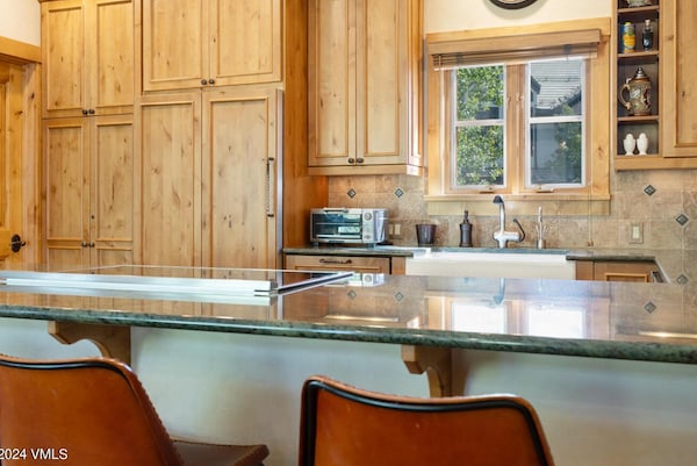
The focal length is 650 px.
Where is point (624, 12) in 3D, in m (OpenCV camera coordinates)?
(1.58, -1.27, 3.73)

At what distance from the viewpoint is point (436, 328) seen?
3.91 ft

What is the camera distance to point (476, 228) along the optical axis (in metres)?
4.32

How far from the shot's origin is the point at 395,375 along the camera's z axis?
1.52 m

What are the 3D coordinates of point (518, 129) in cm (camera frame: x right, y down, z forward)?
(112, -68, 428)

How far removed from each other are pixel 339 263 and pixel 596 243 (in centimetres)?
160

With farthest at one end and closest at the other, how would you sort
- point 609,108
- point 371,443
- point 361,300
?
point 609,108 → point 361,300 → point 371,443

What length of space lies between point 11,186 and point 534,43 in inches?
144

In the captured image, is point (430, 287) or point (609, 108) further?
point (609, 108)

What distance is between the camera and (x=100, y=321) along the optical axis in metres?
1.42

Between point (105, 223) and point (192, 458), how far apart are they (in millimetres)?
3361

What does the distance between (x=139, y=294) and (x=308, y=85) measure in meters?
2.84

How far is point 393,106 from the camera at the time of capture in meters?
4.09

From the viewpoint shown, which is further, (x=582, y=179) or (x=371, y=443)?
(x=582, y=179)

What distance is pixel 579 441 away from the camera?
135 cm

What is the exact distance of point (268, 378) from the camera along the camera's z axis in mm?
1647

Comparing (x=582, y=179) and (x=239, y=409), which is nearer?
(x=239, y=409)

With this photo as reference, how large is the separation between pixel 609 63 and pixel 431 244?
1.57 meters

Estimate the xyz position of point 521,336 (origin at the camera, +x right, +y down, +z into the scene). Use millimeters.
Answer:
(293, 175, 1110)

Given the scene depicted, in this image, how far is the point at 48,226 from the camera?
463 cm

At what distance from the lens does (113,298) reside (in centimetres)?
162

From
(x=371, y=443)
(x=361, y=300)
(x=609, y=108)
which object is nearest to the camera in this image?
(x=371, y=443)

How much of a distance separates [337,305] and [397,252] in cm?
235
